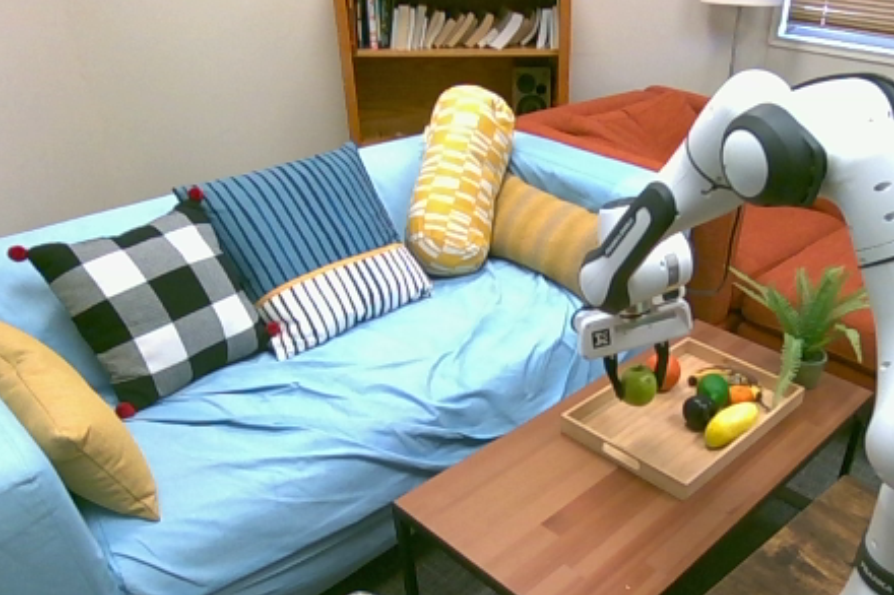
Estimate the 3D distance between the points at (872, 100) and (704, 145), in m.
0.199
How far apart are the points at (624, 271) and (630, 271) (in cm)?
0.9
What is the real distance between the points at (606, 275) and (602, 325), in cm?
19.8
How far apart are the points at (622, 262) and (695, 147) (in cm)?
19.4
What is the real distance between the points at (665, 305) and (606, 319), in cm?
10.0
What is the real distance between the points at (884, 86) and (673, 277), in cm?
41.6
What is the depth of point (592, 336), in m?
1.338
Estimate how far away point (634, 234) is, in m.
1.070
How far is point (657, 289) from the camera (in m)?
1.187
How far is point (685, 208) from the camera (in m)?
1.011
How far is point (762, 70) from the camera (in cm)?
90.6
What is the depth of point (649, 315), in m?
1.345
